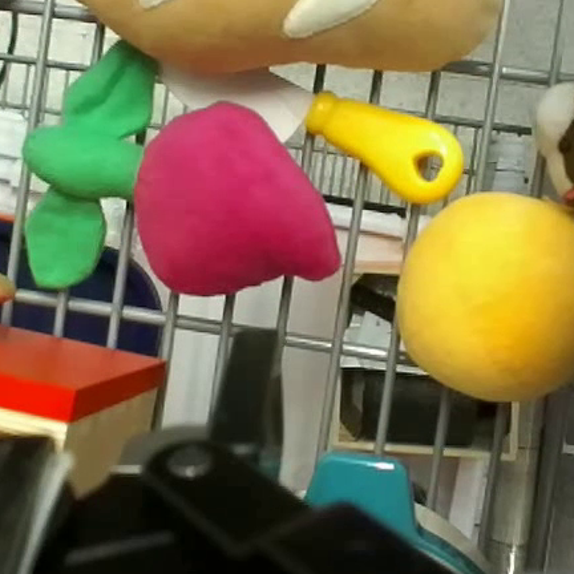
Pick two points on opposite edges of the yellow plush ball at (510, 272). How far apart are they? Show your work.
Physical size ≈ 6.3 cm
Edges: (479, 397), (529, 197)
Size in the image = √((529 - 479)² + (397 - 197)²) = 206 px
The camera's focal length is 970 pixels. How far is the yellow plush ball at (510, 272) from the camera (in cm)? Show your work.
Depth = focal length × physical size / size in the image = 970 × 6.3 / 206 = 29.7 cm
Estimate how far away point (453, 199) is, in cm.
32.9
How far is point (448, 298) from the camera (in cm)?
29.1
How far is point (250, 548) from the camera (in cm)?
9.8
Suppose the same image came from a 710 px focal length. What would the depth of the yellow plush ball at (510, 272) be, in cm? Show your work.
Depth = focal length × physical size / size in the image = 710 × 6.3 / 206 = 21.7 cm
